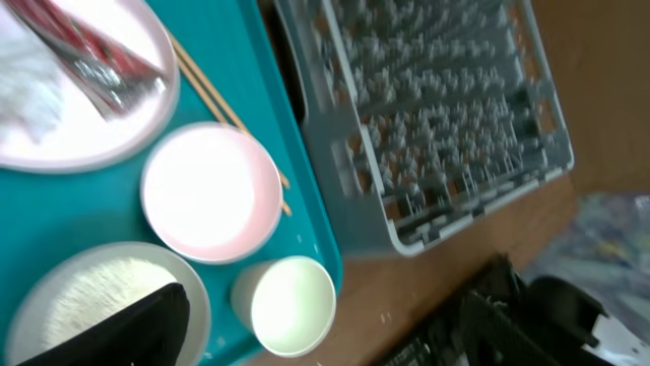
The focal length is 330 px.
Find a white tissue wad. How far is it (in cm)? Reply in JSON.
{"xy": [30, 71], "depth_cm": 26.3}
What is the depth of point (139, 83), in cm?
29.3
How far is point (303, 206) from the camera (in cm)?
38.4
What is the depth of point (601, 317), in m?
0.359
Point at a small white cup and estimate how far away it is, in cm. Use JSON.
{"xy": [282, 294], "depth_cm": 32.2}
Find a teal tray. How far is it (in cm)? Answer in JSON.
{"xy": [73, 212], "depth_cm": 26.7}
